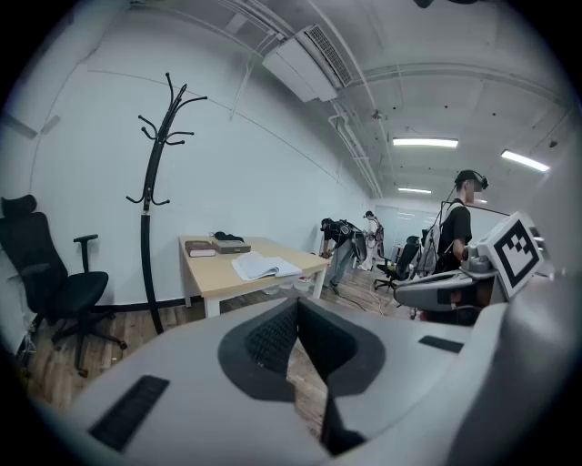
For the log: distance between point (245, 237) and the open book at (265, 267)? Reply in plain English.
Approximately 1.06 meters.
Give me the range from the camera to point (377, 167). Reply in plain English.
It's about 4.10 meters away.
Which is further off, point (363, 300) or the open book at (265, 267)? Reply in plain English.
The farther one is point (363, 300).
